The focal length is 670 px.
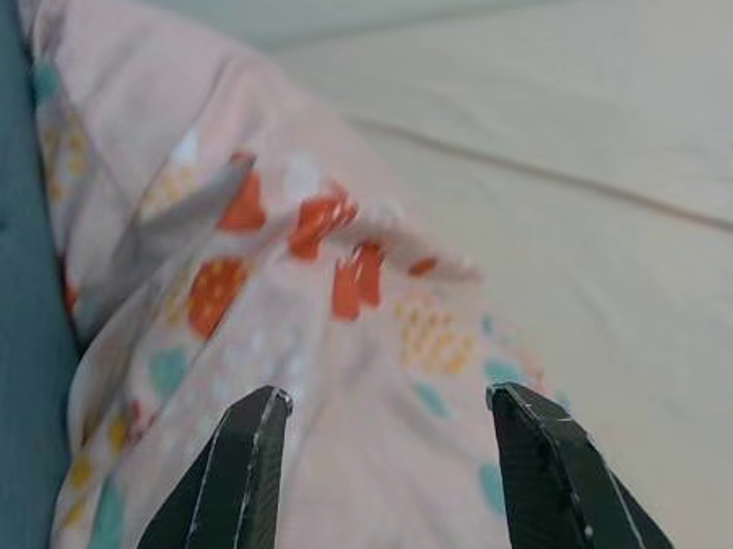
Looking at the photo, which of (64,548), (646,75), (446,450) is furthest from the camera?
(646,75)

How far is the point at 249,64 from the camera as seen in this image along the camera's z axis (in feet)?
1.665

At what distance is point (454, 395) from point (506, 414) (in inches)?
9.52

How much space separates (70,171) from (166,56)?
0.404 ft

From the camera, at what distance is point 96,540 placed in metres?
0.253

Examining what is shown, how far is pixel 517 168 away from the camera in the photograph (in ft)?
2.485

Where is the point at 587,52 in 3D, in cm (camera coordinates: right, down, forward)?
(30.7, -30.8, 94.7)

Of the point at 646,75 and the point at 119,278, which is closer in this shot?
the point at 119,278

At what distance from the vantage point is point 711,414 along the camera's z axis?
1.683ft

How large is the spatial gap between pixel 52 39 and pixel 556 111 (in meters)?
0.595

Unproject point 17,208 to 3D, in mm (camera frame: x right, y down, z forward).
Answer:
(-184, -34, 342)

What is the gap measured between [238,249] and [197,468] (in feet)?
0.707

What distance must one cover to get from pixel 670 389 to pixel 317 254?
1.172ft

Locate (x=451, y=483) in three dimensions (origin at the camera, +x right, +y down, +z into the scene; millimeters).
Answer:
(39, 97, 306)

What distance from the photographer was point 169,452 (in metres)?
0.257

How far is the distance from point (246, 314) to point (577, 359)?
356 mm

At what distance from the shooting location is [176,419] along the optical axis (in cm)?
26.3

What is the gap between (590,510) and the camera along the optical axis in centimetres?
7.7

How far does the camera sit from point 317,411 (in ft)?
0.924

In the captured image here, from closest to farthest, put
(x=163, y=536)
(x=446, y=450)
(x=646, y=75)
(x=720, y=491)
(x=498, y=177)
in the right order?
(x=163, y=536) < (x=446, y=450) < (x=720, y=491) < (x=498, y=177) < (x=646, y=75)

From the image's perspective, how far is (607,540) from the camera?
7.3 cm

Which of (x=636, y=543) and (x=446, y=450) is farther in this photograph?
(x=446, y=450)

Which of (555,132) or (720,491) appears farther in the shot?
(555,132)
